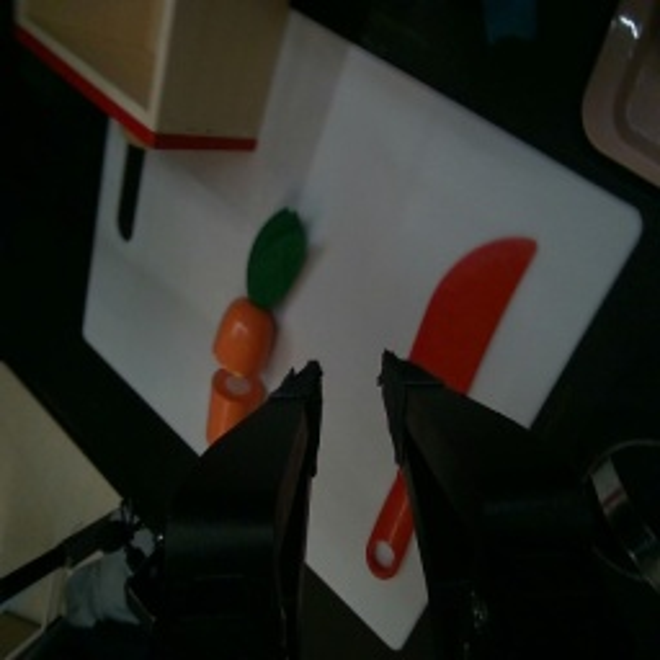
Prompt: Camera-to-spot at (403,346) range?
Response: 0.227 m

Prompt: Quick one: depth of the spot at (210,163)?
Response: 0.259 m

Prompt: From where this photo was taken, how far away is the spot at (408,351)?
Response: 0.226 m

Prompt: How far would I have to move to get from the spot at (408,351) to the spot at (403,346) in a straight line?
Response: 0.004 m

